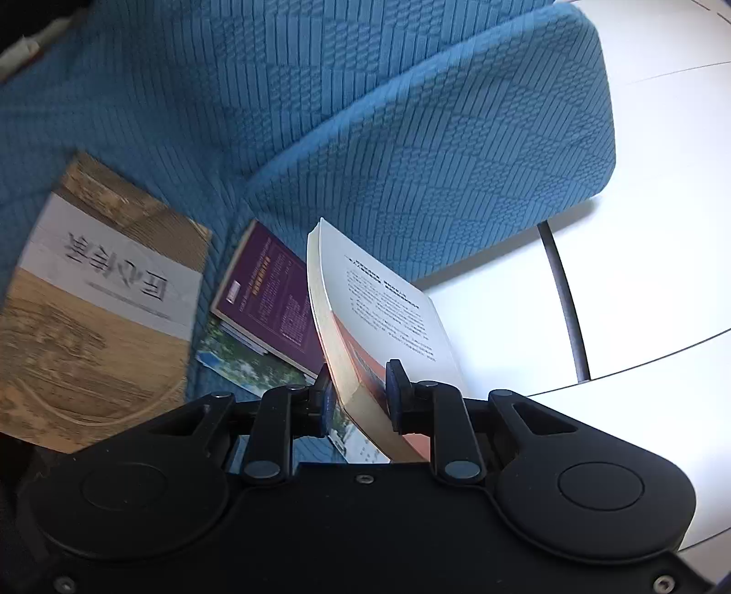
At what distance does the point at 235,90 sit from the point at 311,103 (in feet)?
0.325

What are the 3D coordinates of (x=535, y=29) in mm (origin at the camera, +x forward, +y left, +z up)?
(267, -193, 290)

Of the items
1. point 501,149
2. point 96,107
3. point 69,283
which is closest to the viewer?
point 69,283

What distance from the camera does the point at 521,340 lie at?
1.913ft

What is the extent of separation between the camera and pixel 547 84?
1.087 feet

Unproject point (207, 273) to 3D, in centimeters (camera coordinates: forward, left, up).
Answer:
(35.8, 17.7, 1.6)

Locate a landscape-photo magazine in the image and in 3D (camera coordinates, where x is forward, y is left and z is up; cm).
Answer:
(246, 366), at (36.7, 13.3, -8.9)

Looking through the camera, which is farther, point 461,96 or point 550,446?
point 461,96

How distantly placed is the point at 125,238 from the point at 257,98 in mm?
230

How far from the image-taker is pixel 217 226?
1.269 feet

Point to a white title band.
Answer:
(114, 267)

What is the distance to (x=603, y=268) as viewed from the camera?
52.7 centimetres

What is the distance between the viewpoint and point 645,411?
0.398 m

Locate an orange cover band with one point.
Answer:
[364, 363]

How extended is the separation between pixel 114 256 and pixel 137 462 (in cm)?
28.3

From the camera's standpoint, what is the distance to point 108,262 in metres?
0.250

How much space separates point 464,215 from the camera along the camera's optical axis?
0.529 meters

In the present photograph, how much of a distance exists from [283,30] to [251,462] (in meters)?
0.409

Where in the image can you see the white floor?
(662, 229)

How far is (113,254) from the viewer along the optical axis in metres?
0.256

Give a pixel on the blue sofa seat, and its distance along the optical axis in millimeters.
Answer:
(320, 114), 386 millimeters

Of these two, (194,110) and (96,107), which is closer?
(96,107)

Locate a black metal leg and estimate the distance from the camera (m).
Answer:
[564, 297], 0.563 m
